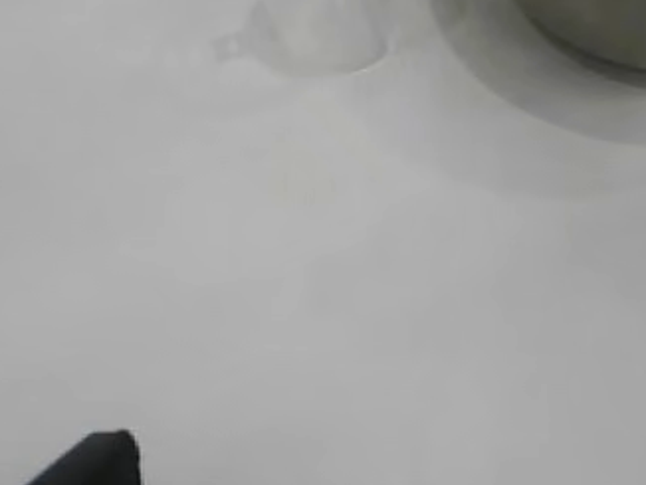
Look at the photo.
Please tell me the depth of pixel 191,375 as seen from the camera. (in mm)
386 mm
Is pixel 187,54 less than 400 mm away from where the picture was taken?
No
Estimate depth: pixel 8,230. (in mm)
432 mm
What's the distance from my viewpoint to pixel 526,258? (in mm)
404 mm
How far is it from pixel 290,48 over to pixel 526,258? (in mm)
153 mm
